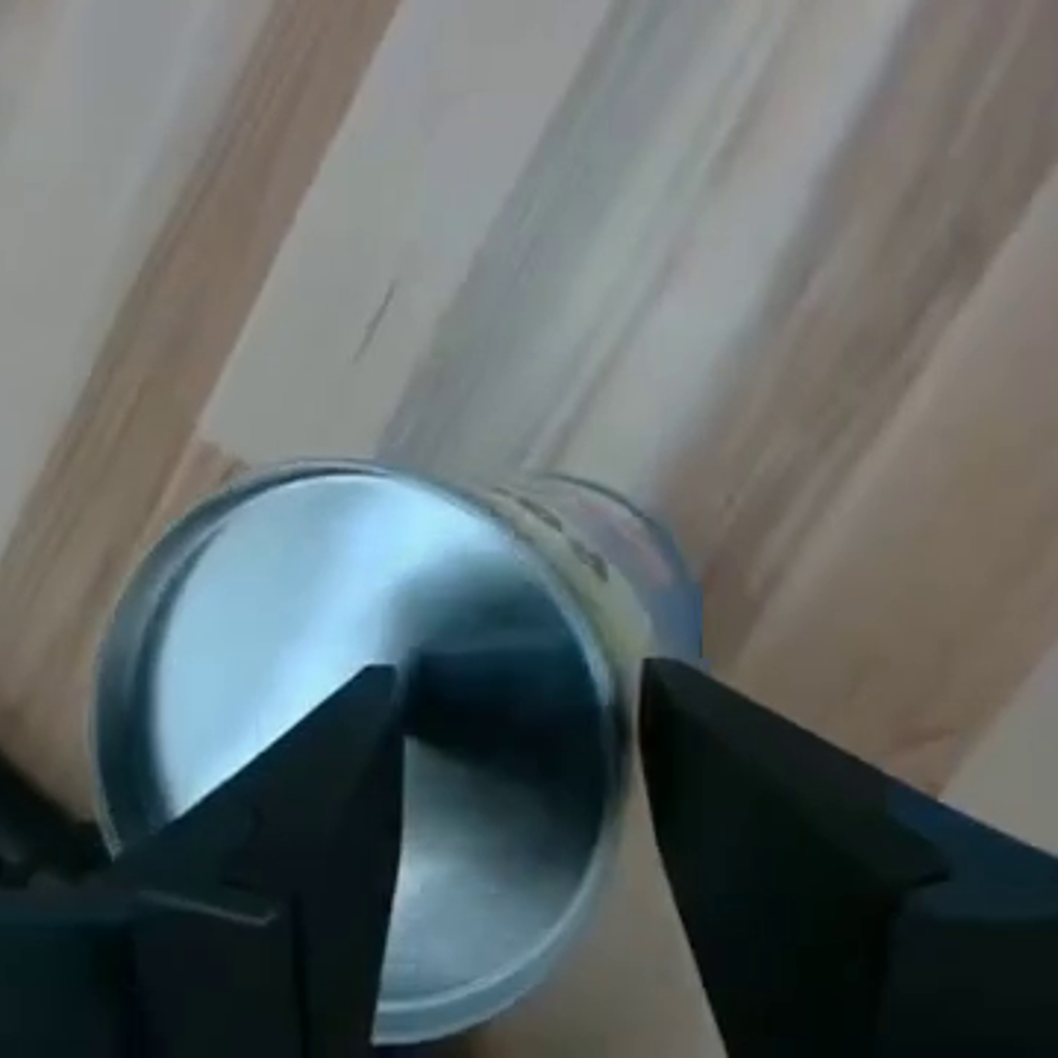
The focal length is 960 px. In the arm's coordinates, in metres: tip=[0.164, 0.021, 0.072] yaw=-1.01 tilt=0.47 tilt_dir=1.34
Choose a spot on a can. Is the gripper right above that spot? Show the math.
Can: pixel (509, 589)
Where the gripper would land: (517, 704)
Error right in the picture ≈ 0.000 m
Error up in the picture ≈ 0.014 m
Picture right, in the arm's axes = (cos(yaw), sin(yaw)) = (cos(-1.01), sin(-1.01)) = (0.532, -0.847)
Picture up, in the arm's axes = (-sin(yaw), cos(yaw)) = (0.847, 0.532)
Move = error right × picture right + error up × picture up = 0.000 × (0.532, -0.847) + 0.014 × (0.847, 0.532) = (0.012, 0.007) m
New position = tip + move = (0.164, 0.021) + (0.012, 0.007) = (0.176, 0.028) m
Length of the move = √(0.012² + 0.007²) = 0.014 m
Lined up (within 0.02 m)? 0.014 < 0.02, so yes
